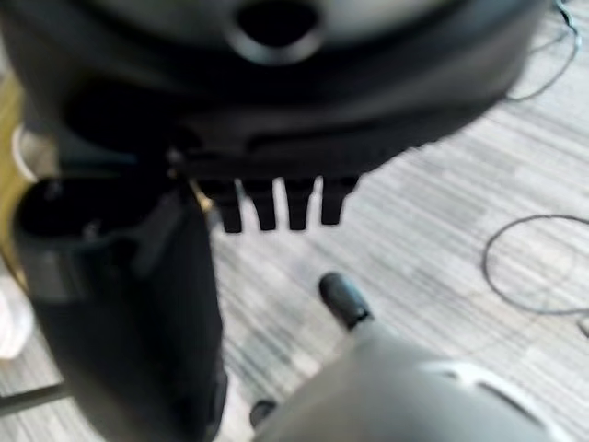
(1) Camera-to-spot at pixel (x=376, y=214) range?
Solution: Approximately 559 mm.
(2) Camera-to-spot at pixel (x=177, y=230) range?
Solution: Approximately 67 mm.
(3) Camera-to-spot at pixel (x=202, y=325) range?
Solution: Approximately 77 mm.
(4) Camera-to-spot at pixel (x=295, y=221) range?
Solution: Approximately 133 mm.
(5) Camera-to-spot at pixel (x=60, y=411) range?
Solution: Approximately 688 mm.
(6) Camera-to-spot at pixel (x=327, y=427) range?
Solution: Approximately 135 mm.
(7) What depth does the camera see the spot at pixel (x=249, y=168) at?
Solution: I'd estimate 67 mm.
